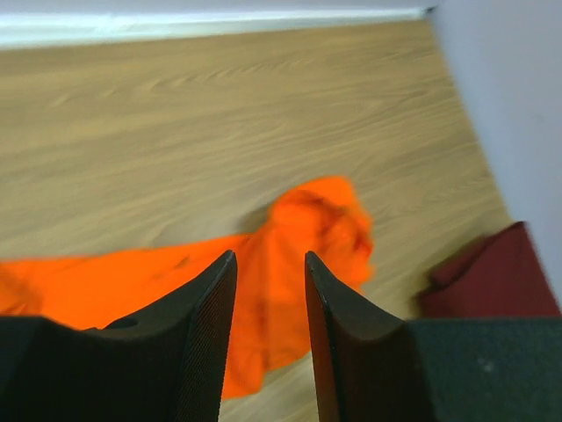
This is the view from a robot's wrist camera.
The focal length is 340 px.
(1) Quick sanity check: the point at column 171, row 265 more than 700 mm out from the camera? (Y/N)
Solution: N.
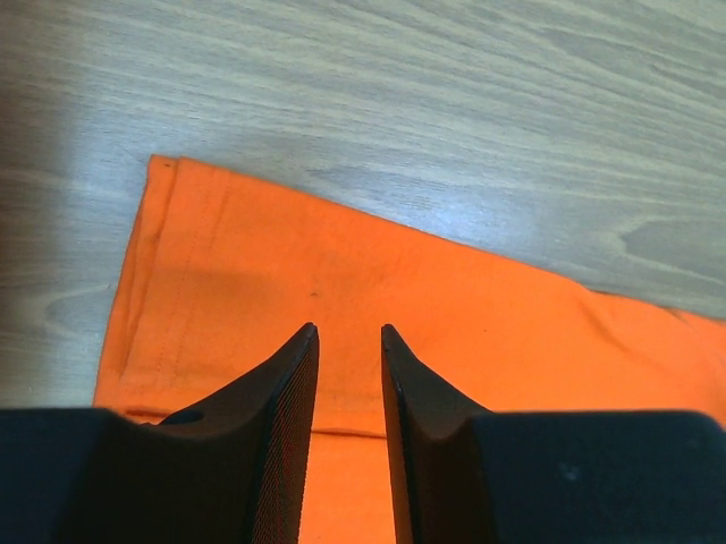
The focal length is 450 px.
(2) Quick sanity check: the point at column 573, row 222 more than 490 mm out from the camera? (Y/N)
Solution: N.
